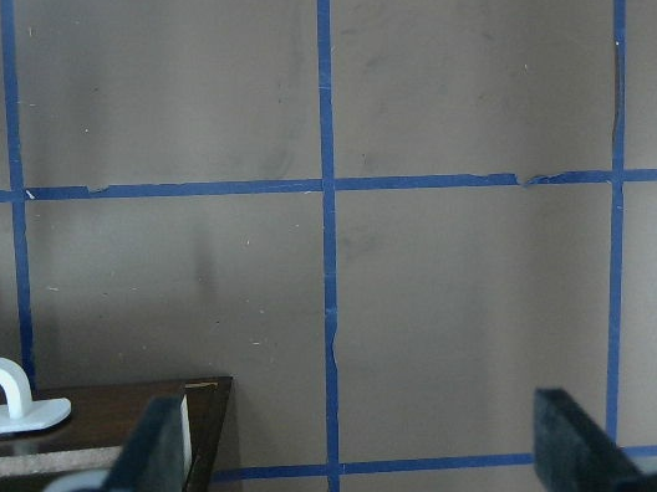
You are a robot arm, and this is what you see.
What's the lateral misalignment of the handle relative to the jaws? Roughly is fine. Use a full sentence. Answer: Taken left-right from the claw, the handle is located 192 mm left.
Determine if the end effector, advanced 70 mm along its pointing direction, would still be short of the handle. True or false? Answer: true
